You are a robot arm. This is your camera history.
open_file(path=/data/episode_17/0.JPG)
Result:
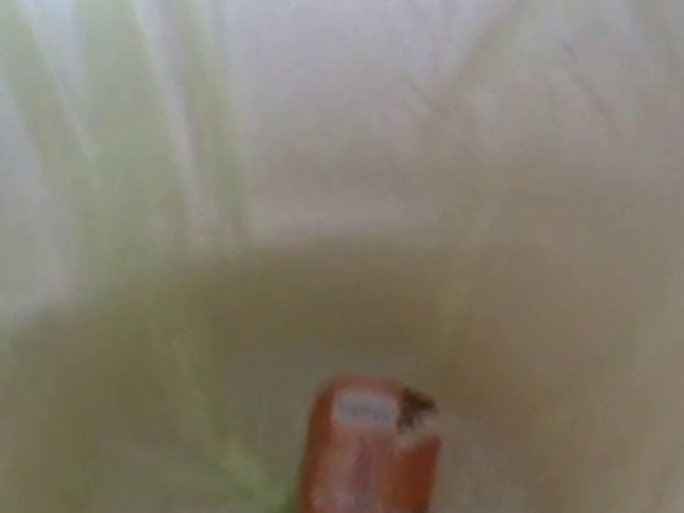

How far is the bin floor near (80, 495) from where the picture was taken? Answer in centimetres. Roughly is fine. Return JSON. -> {"answer_cm": 46}
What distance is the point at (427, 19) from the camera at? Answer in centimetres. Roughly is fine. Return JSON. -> {"answer_cm": 34}
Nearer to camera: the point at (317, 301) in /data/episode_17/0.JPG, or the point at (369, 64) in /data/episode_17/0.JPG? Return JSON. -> {"answer": "point at (369, 64) in /data/episode_17/0.JPG"}
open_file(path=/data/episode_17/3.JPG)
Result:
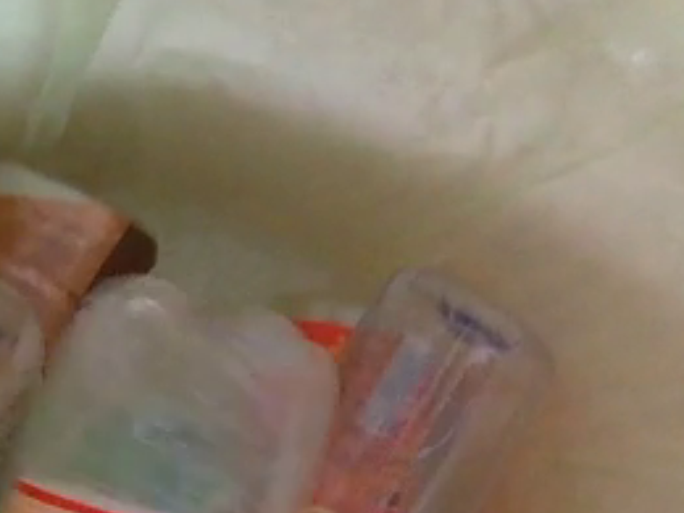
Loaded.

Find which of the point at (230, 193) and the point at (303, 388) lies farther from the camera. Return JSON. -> {"answer": "point at (230, 193)"}
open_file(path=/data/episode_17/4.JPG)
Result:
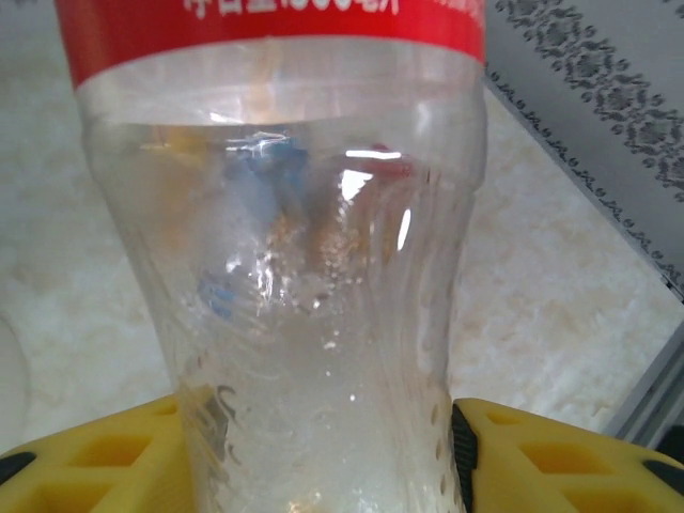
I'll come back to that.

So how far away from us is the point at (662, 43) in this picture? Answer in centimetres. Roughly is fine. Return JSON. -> {"answer_cm": 48}
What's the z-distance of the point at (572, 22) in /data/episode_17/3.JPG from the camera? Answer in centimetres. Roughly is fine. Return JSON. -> {"answer_cm": 21}
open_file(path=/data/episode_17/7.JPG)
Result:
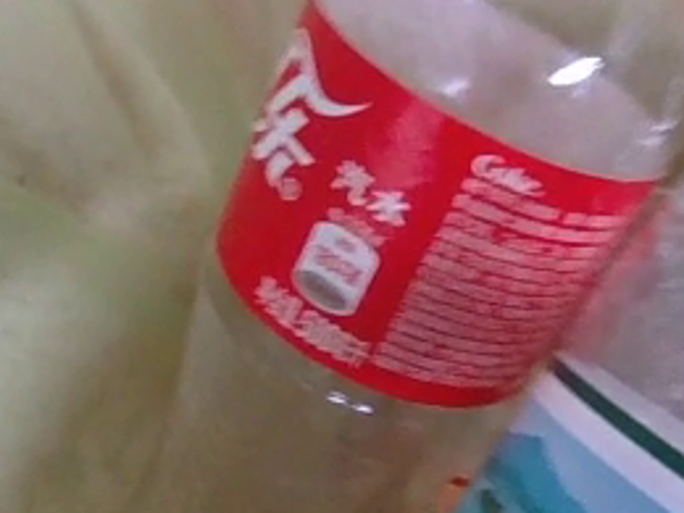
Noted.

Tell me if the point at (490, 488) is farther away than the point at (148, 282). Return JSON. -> {"answer": false}
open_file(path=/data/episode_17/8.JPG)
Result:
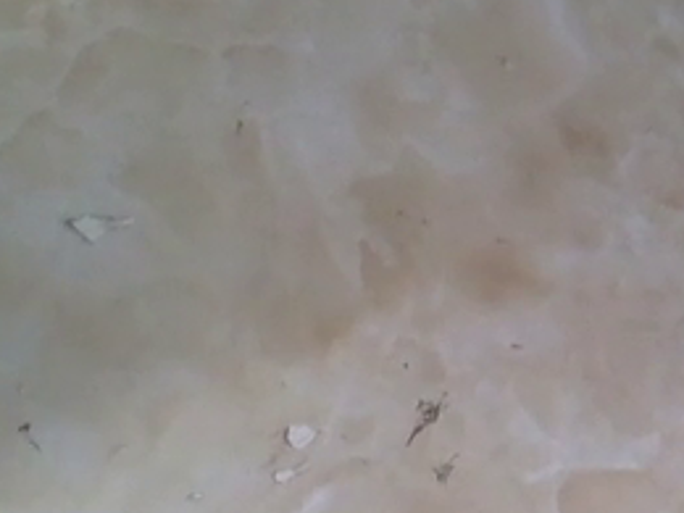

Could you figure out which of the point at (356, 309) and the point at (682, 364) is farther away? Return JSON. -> {"answer": "point at (682, 364)"}
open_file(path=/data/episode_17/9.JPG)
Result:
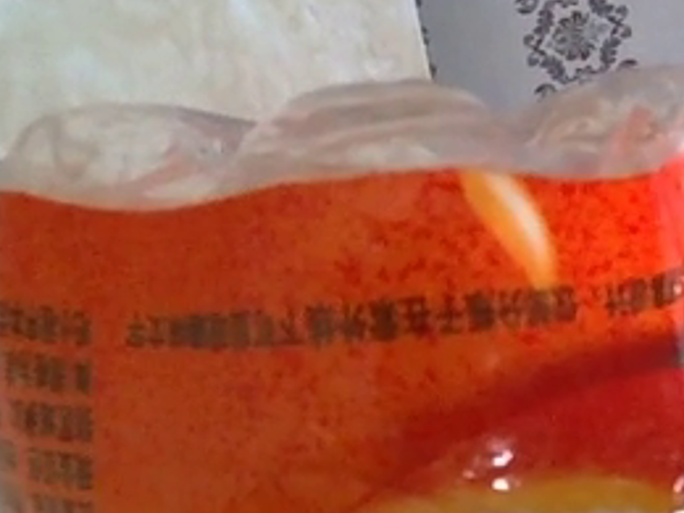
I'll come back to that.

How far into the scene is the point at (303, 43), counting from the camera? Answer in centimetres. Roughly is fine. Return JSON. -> {"answer_cm": 51}
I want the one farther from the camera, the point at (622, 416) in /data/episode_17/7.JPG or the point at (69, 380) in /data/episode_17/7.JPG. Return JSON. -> {"answer": "point at (69, 380) in /data/episode_17/7.JPG"}
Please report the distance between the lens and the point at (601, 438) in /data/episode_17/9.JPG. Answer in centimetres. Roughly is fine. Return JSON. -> {"answer_cm": 7}
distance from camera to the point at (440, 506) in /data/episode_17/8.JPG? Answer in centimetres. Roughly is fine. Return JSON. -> {"answer_cm": 28}
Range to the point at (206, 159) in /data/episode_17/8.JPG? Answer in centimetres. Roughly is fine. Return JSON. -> {"answer_cm": 29}
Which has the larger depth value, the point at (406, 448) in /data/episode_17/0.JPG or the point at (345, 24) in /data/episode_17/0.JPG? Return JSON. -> {"answer": "point at (406, 448) in /data/episode_17/0.JPG"}
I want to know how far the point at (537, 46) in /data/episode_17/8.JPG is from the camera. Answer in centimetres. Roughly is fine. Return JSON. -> {"answer_cm": 36}
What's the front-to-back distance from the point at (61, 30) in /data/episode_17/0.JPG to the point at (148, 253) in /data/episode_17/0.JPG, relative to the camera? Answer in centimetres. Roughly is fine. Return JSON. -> {"answer_cm": 9}
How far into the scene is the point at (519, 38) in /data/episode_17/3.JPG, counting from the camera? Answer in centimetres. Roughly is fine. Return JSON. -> {"answer_cm": 22}
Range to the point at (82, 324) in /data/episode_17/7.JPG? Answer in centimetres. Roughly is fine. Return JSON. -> {"answer_cm": 22}
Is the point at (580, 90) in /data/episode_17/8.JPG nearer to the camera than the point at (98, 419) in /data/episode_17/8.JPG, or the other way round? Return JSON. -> {"answer": "point at (98, 419) in /data/episode_17/8.JPG"}
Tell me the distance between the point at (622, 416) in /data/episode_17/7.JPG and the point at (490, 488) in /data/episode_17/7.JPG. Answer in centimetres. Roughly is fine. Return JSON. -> {"answer_cm": 2}
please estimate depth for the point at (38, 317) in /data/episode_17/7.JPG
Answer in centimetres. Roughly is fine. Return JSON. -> {"answer_cm": 21}
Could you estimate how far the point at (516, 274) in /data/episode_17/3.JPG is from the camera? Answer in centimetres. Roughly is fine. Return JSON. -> {"answer_cm": 28}
